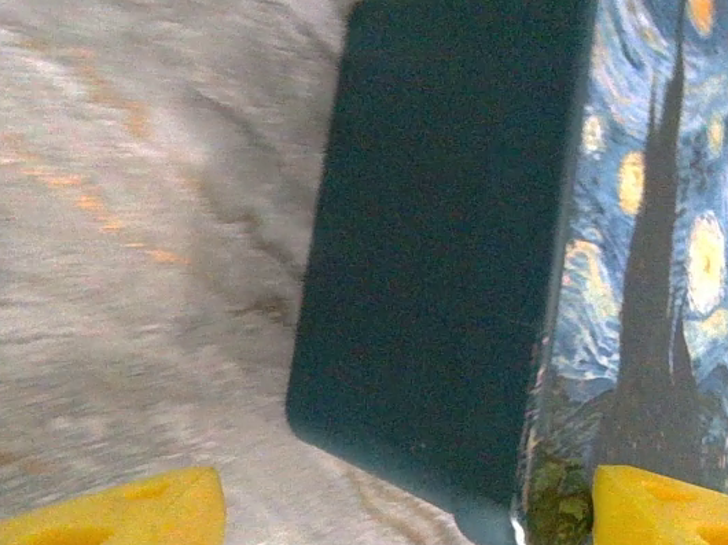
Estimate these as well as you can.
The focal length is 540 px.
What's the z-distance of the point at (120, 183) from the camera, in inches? 4.4 in from the camera.
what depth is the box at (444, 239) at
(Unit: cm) 9.8 cm or so.
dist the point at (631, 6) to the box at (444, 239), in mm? About 48 mm.
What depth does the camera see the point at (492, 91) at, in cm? 9.3 cm from the camera.
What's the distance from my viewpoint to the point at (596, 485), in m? Close to 0.086 m.
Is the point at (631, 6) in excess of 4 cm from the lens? Yep
